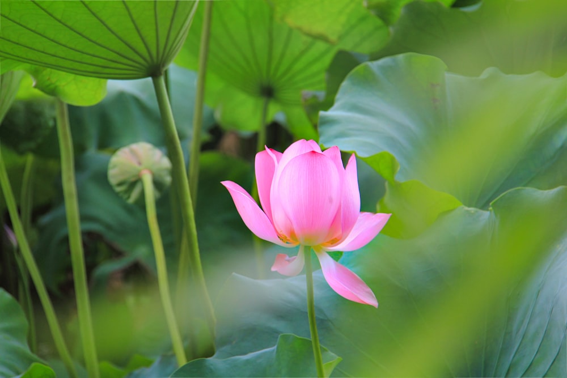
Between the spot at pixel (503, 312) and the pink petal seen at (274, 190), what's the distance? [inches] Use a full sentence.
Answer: The segment joining the spot at pixel (503, 312) and the pink petal seen at (274, 190) has a length of 16.6 inches.
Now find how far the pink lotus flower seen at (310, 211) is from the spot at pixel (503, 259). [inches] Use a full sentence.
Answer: The vector from the spot at pixel (503, 259) to the pink lotus flower seen at (310, 211) has a length of 15.5 inches.
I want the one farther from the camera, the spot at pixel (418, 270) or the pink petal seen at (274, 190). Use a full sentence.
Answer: Comparing the spot at pixel (418, 270) with the pink petal seen at (274, 190), the object at greater depth is the spot at pixel (418, 270).
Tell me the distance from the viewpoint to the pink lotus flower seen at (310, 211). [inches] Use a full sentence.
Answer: The picture puts the pink lotus flower seen at (310, 211) at a depth of 32.8 inches.
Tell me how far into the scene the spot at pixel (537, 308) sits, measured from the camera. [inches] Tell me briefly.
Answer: The spot at pixel (537, 308) sits 40.8 inches from the camera.
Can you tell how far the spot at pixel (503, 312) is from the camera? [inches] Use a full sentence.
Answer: From the viewpoint of this photo, the spot at pixel (503, 312) is 42.8 inches away.
